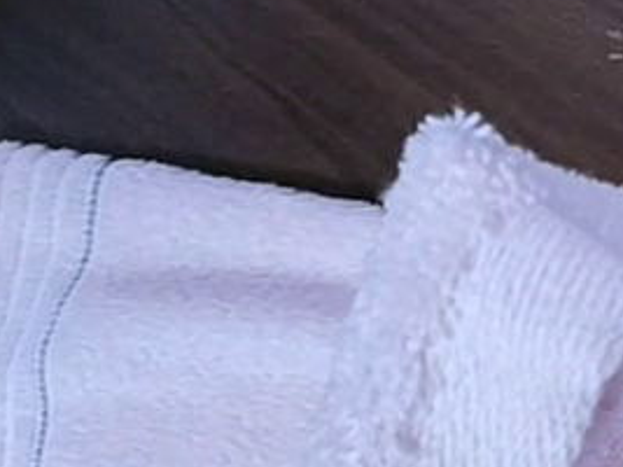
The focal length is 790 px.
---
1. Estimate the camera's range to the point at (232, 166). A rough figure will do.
27 centimeters
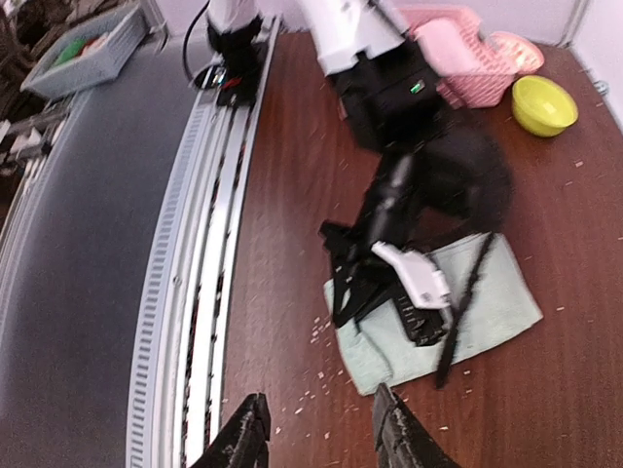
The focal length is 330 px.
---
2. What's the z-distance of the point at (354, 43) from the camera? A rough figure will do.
21 centimeters
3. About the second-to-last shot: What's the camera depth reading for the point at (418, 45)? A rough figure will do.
25 centimeters
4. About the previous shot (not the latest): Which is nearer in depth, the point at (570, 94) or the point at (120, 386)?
The point at (570, 94)
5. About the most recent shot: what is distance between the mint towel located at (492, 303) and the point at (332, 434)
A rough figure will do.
23 centimeters
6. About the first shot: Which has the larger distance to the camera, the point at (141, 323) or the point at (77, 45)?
The point at (77, 45)
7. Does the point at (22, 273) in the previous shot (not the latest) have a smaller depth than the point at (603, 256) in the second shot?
Yes
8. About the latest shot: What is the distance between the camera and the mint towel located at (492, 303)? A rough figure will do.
33 centimeters
